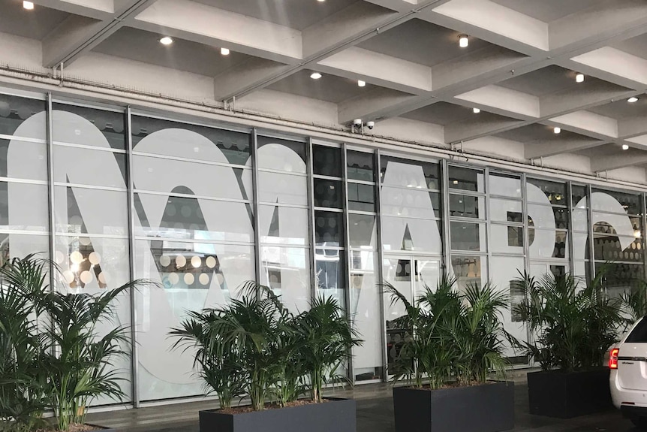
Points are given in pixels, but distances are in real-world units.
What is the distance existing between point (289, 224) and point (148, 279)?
2550 millimetres

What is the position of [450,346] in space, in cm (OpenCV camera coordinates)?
(123, 126, 709)

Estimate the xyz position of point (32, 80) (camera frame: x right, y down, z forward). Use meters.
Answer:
(-3.59, -1.68, 9.05)

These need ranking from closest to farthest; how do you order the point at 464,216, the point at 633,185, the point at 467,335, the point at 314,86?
the point at 467,335 < the point at 314,86 < the point at 464,216 < the point at 633,185

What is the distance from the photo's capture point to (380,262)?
41.8 ft

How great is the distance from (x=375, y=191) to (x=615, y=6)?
17.8 feet

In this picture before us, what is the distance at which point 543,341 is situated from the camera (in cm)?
865

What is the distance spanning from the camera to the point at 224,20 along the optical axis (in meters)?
8.67

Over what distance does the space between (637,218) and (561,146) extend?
17.4 ft

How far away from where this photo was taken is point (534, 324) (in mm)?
8688

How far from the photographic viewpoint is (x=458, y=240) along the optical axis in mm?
14172

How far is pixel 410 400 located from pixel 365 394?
13.6 feet

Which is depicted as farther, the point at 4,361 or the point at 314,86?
the point at 314,86

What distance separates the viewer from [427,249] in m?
13.6

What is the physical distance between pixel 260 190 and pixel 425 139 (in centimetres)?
370

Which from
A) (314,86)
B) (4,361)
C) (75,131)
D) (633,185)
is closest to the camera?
(4,361)

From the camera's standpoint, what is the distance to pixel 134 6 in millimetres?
7566

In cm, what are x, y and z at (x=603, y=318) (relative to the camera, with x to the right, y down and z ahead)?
(334, 123, 873)

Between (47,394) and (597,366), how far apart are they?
634cm

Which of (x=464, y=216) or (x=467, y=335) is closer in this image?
(x=467, y=335)

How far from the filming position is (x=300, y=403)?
608 cm

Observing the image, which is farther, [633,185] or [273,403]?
[633,185]

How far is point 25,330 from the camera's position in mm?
4867
